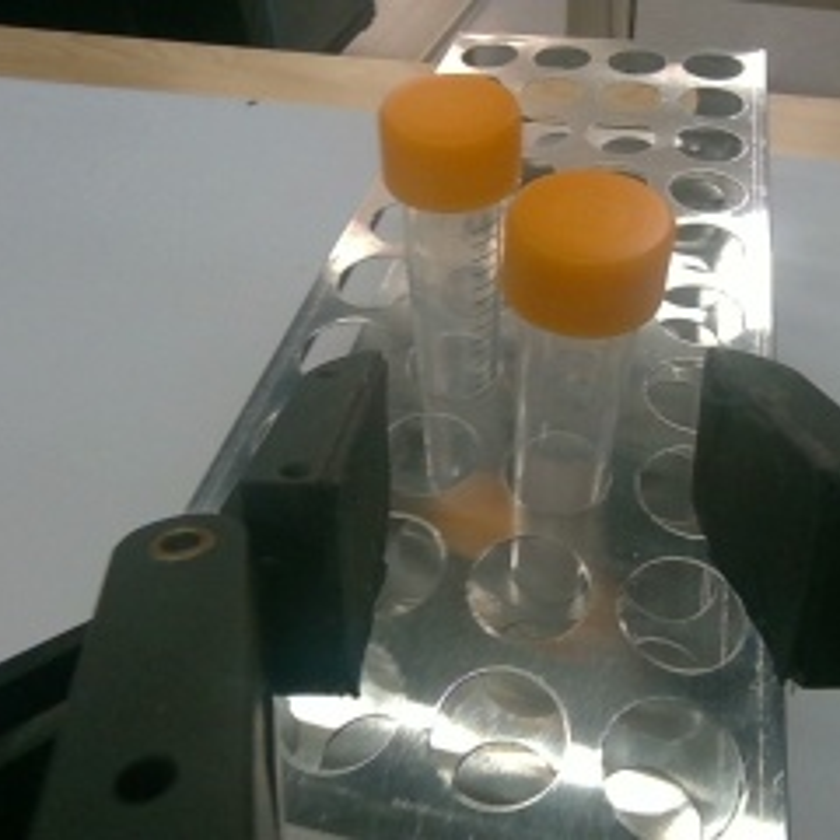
If the orange screw cap seen at x=449, y=113 tows the orange-capped tube seen at x=589, y=253 behind it, which way is the pair heading in the image, right or left? left
In image pixel coordinates, with x growing rightward, does the orange-capped tube seen at x=589, y=253 have a smaller x value than the orange screw cap seen at x=449, y=113? no
